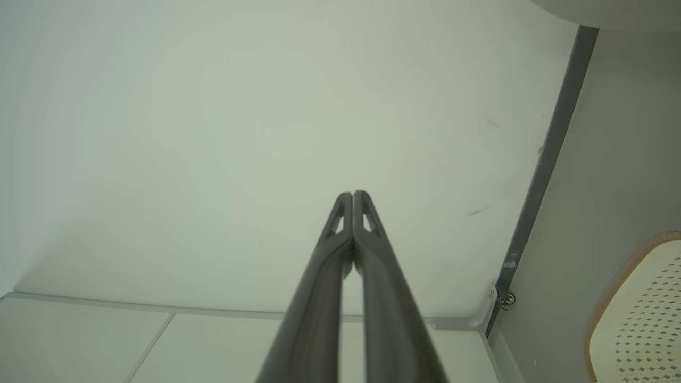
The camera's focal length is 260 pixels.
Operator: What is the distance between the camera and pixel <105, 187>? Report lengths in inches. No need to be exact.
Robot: 33 inches
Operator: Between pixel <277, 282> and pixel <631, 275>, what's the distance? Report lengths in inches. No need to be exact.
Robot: 38 inches
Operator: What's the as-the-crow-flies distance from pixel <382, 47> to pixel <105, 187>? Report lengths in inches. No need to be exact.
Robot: 38 inches
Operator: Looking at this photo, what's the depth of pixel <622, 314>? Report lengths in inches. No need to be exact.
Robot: 16 inches
